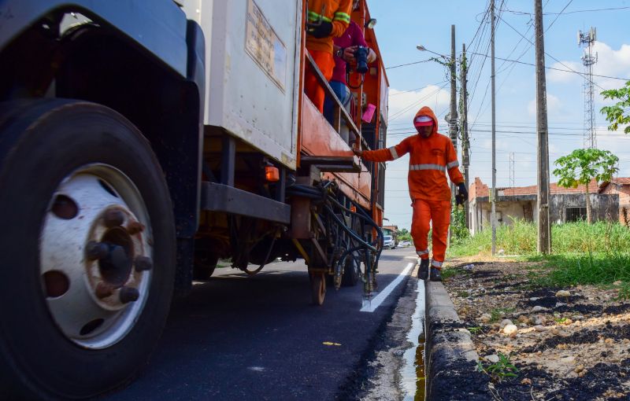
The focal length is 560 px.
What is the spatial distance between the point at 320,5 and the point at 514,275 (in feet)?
14.8

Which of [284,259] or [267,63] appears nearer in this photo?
[267,63]

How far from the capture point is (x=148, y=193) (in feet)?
6.72

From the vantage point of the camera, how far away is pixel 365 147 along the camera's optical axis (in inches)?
291

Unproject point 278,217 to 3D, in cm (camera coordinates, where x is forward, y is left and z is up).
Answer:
(361, 24, -11)

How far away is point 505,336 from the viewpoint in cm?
347

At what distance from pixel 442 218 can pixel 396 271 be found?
17.5ft

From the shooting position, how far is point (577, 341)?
3.02 metres

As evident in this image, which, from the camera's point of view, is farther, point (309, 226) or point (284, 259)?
point (284, 259)

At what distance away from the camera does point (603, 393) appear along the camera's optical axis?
6.89 feet

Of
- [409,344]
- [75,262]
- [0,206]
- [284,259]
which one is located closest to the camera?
[0,206]

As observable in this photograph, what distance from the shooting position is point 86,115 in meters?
1.74

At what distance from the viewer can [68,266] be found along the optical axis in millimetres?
1655

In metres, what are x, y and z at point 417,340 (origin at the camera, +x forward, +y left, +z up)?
(4.12, -0.75, -1.03)

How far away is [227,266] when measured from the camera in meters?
10.6

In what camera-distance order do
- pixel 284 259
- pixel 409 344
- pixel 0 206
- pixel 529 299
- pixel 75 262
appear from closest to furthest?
pixel 0 206 < pixel 75 262 < pixel 409 344 < pixel 529 299 < pixel 284 259

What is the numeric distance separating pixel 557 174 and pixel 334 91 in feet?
46.2

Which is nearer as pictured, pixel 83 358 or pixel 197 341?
pixel 83 358

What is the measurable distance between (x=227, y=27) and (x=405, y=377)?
205 centimetres

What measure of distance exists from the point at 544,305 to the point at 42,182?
4056mm

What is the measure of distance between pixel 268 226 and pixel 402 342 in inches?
51.5

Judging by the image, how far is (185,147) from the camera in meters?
2.32

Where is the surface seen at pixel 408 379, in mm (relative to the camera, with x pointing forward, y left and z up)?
(3055, -507, -974)
